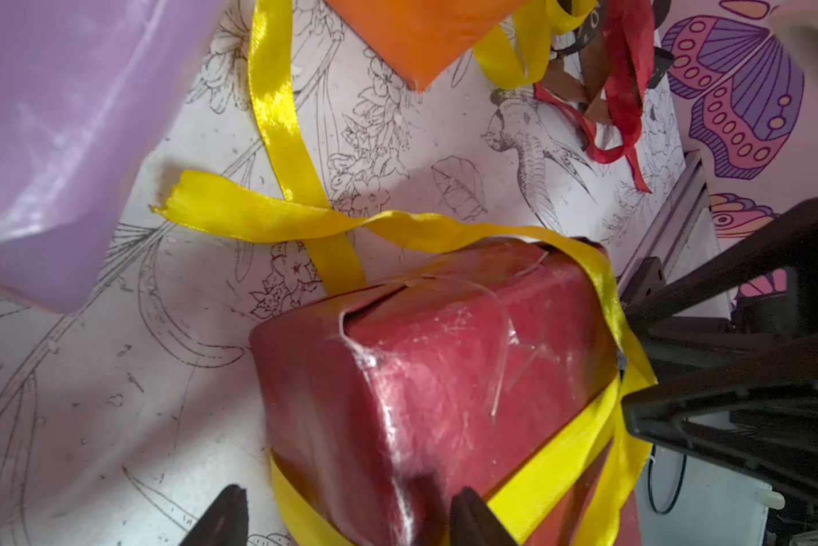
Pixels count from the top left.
Q: Where is the yellow ribbon near (209,203) left-right relative to the gripper fingers, and how far? Report lengths in millimeters. A rough figure will do. Don't use digits.
A: fifty-one millimetres left
Q: Is 86 millimetres more than the distance from the fingertips to the dark red paper box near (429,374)? Answer yes or no.
A: yes
Q: How much farther forward along the approach axis is the yellow ribbon near (209,203) than the fingertips? Report lengths in millimeters. A rough figure will do. Don't use digits.
A: seventy-three millimetres
